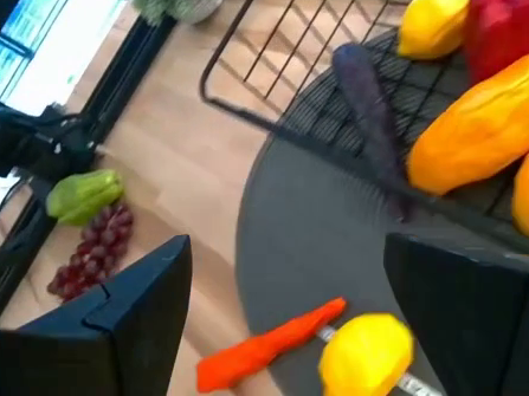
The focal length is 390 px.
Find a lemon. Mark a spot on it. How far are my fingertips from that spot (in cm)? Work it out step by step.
Where the fingertips would meet: at (291, 249), depth ≈ 10.9 cm
Lemon: at (367, 358), depth ≈ 24.4 cm
Ahead = object depth − fingertip depth = 24.4 − 10.9 = 13.5 cm
Right of the fingertips ≈ 6.1 cm
Down from the fingertips ≈ 9.3 cm
Total distance = √(ahead² + right² + down²) = √(13.5² + 6.1² + 9.3²) = 17.5 cm
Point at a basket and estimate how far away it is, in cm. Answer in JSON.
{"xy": [343, 6], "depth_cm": 41.4}
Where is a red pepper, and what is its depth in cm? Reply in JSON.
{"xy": [514, 28], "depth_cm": 24.2}
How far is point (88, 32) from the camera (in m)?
2.864
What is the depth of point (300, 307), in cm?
32.4
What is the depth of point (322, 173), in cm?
35.7
